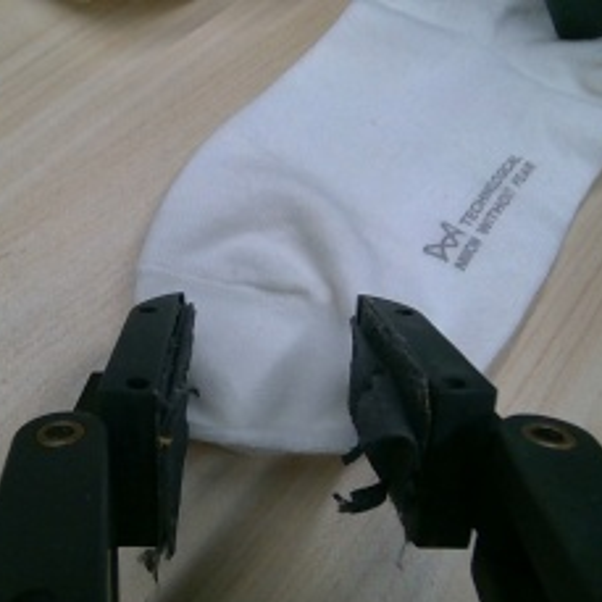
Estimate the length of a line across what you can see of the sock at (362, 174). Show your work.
Real span: about 8.1 cm
Edge pixels: (260, 98), (529, 300)
Span in the image = sqrt((529 - 260)^2 + (300 - 98)^2) = 336 px
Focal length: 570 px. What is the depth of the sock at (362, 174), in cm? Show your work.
Distance from the camera = focal length * real span / span in the image = 570 * 8.1 / 336 = 13.7 cm
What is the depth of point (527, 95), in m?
0.158
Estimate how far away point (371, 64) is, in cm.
15.7
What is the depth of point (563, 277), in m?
0.137
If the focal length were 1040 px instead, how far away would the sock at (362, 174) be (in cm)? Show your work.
Distance from the camera = focal length * real span / span in the image = 1040 * 8.1 / 336 = 25.1 cm
